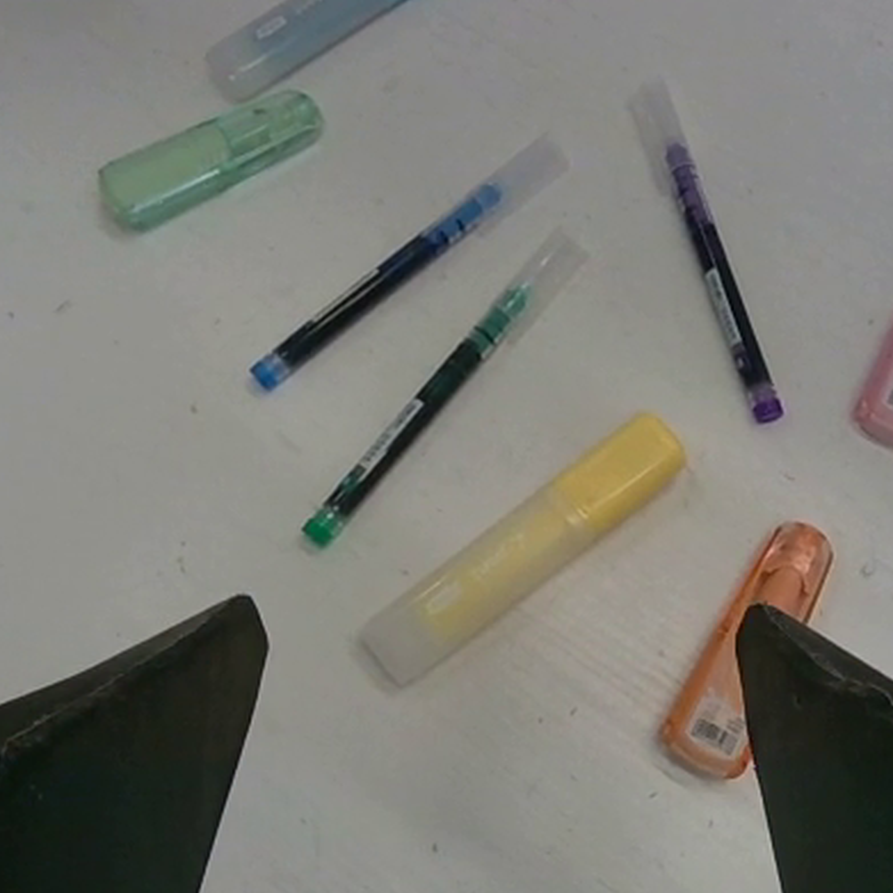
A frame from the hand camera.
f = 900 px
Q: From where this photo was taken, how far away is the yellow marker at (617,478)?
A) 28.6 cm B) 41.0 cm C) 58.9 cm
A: A) 28.6 cm
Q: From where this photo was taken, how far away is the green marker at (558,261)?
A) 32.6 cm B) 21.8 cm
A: A) 32.6 cm
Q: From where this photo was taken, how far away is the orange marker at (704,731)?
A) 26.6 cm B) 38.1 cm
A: A) 26.6 cm
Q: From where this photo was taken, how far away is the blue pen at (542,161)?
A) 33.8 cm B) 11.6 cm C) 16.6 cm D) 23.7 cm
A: A) 33.8 cm
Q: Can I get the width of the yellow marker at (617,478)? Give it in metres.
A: 0.023 m.
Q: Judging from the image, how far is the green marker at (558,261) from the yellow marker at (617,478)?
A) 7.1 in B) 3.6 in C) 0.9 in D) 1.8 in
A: B) 3.6 in
